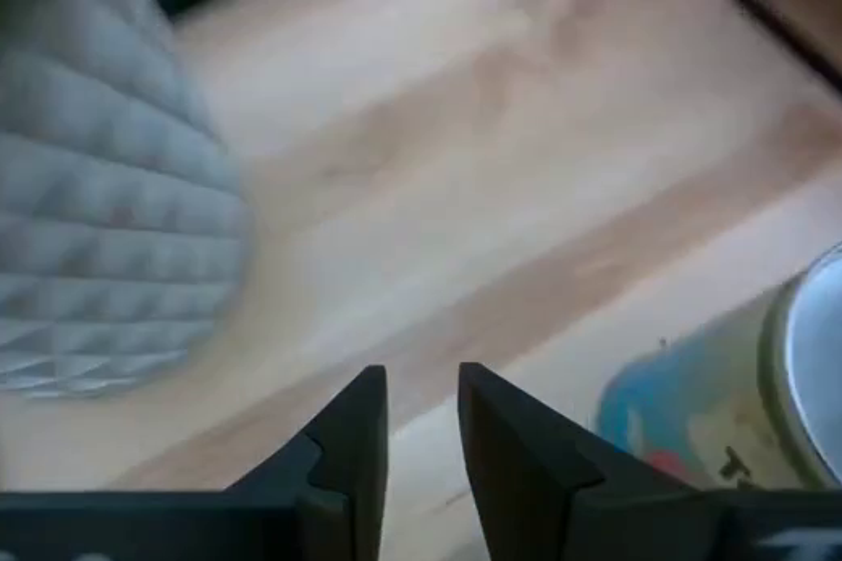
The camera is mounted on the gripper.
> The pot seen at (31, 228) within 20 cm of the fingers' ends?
yep
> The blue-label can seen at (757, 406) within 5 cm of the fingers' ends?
nope
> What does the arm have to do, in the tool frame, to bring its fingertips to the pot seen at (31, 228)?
8.2 cm left, 3.1 cm up, 1.1 cm forward
